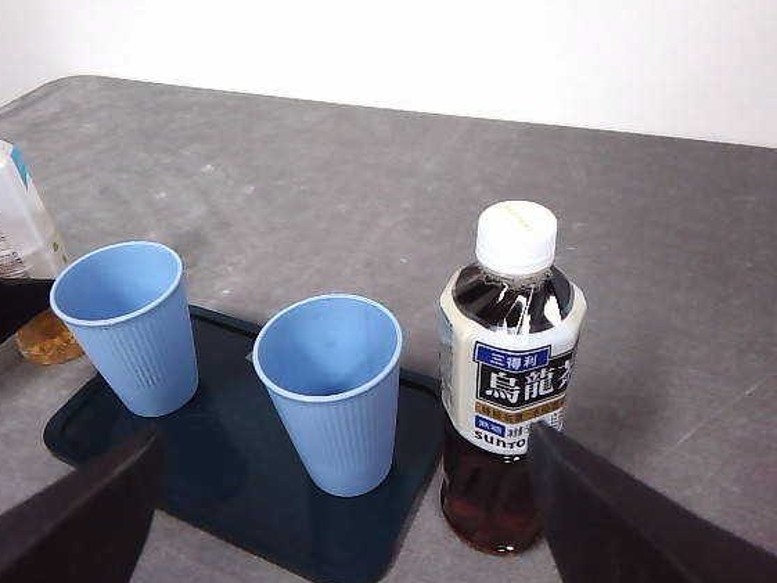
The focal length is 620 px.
What's the horizontal offset of the cups from the tool tip in this view, in mm? Reply in plain English.
In the left-right direction, the cups are displaced from the claw by 130 mm to the left.

Q: in the gripper's frame, how should the end effector translate to align with the tray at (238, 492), in mm? Reply in plain English.
The gripper is lined up with the tray once it moves 68 mm to the left and 189 mm down.

Along the direction of approach, how far does the cups lie ahead of the tips, in mm? Reply in plain English.
The axial distance from the jaws to the cups is 243 mm.

How much does the wrist need to advance for the fingertips to be even with the tray, in mm? Reply in plain English.
Projected onto the approach axis, the distance from the fingertips to the tray comes to 222 mm.

